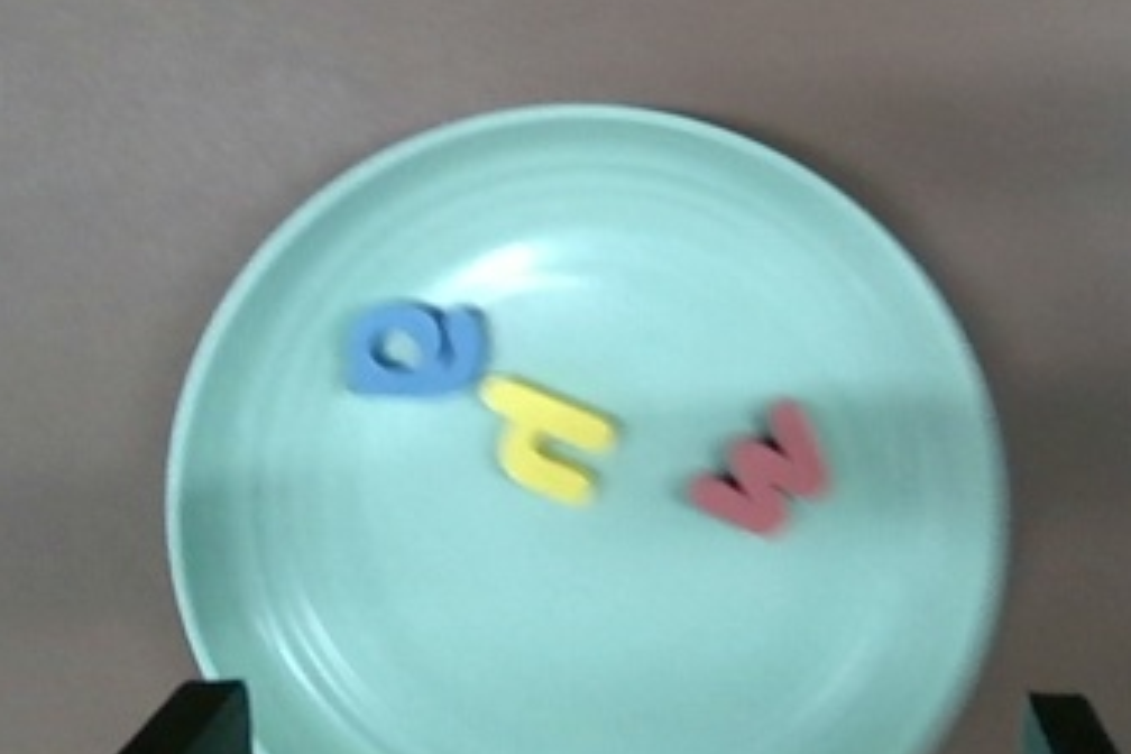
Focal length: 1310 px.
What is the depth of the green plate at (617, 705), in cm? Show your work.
Physical size ~ 20.1 cm
Edge pixels: (169, 511), (1004, 511)
Apparent size = 1004 - 169 = 835 px
Distance = focal length * physical size / apparent size = 1310 * 20.1 / 835 = 31.5 cm
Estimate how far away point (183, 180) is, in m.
0.329
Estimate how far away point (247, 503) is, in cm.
32.2
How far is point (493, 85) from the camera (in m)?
0.330
